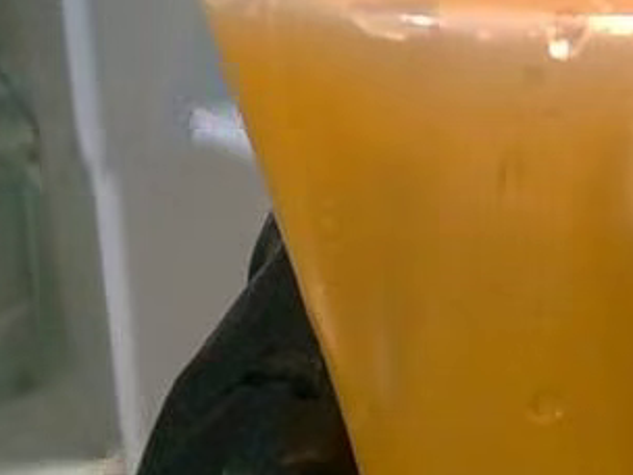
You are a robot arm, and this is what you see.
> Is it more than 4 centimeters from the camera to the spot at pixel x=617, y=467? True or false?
True.
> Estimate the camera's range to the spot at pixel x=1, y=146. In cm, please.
49
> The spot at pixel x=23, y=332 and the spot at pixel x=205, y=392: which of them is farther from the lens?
spot at pixel x=23, y=332
